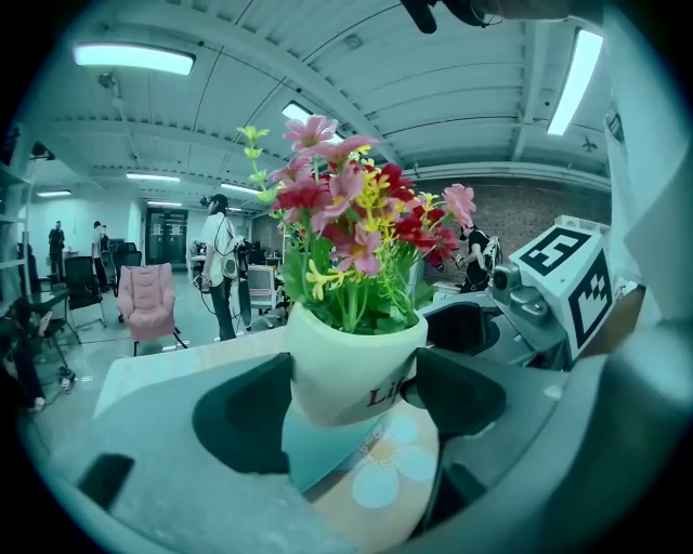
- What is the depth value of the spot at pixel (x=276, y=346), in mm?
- 448 mm
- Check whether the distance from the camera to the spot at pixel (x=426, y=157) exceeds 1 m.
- Yes
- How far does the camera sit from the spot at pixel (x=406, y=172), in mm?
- 2417 mm
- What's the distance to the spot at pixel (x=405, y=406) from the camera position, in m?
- 0.267 m
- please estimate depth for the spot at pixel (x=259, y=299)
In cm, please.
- 188.0 cm
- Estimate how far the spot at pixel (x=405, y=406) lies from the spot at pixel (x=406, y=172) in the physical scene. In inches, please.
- 119.4 in
